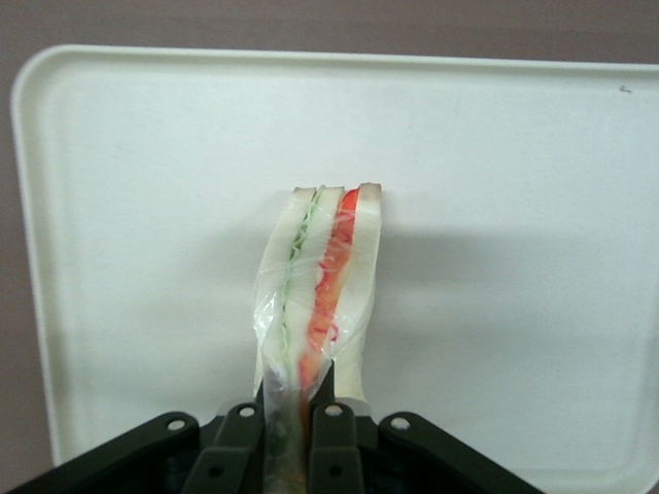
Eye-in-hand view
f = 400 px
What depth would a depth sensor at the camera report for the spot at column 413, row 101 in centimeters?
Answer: approximately 21.6 centimetres
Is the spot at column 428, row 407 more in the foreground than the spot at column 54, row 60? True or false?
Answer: false
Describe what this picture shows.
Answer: A black gripper is at a wrapped sandwich with red and green fillings, above a pale tray with rounded corners.
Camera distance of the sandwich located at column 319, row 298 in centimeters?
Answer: approximately 14.3 centimetres
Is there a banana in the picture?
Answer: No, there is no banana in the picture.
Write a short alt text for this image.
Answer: Black gripper fingers at a plastic-wrapped sandwich over a whitish tray.
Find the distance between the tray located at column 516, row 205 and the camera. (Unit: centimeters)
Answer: approximately 22.7 centimetres
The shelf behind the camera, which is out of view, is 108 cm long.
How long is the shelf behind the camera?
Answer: The shelf is 108 cm long.
